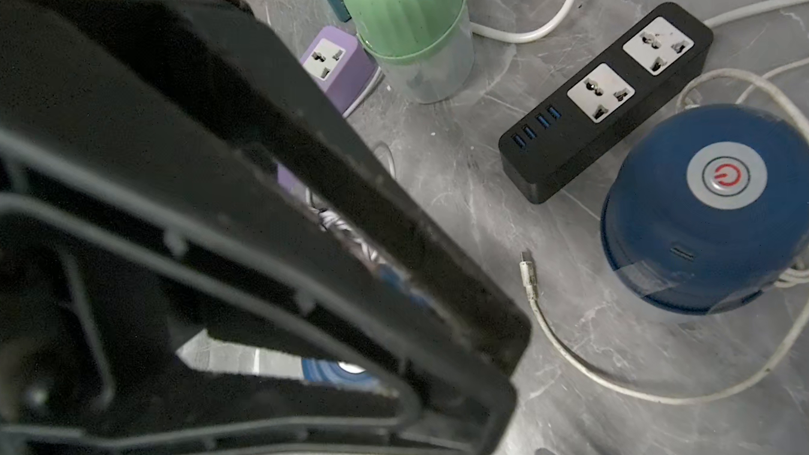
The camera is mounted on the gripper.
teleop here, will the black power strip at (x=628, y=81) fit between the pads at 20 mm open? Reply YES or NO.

NO

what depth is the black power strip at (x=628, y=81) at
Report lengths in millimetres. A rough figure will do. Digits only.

283

